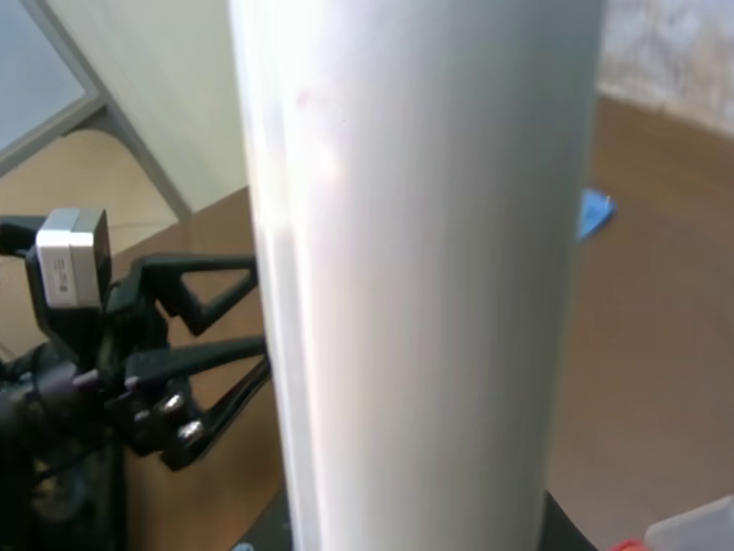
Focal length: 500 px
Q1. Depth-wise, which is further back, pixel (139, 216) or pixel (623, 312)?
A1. pixel (139, 216)

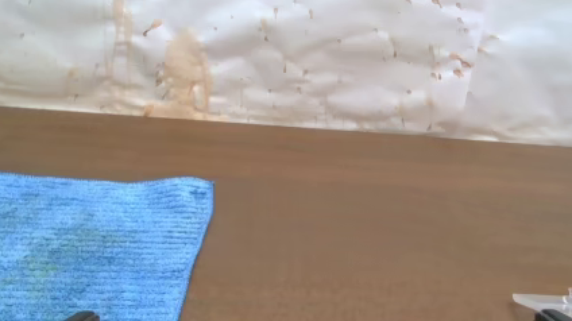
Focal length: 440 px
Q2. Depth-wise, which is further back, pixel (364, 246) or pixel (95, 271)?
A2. pixel (364, 246)

